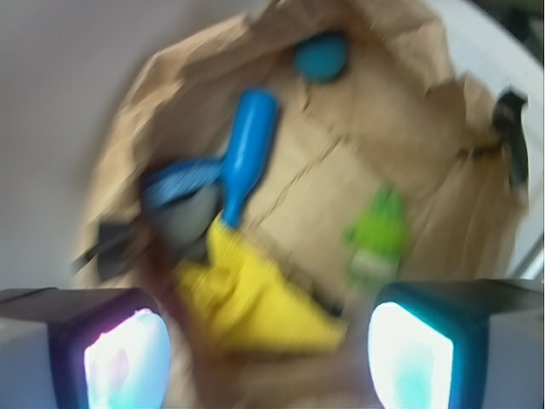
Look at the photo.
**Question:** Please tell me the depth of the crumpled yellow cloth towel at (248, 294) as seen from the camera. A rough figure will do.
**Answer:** around 22 centimeters

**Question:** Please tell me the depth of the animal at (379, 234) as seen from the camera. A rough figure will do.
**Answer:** around 20 centimeters

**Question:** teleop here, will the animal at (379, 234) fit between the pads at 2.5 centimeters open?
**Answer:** nope

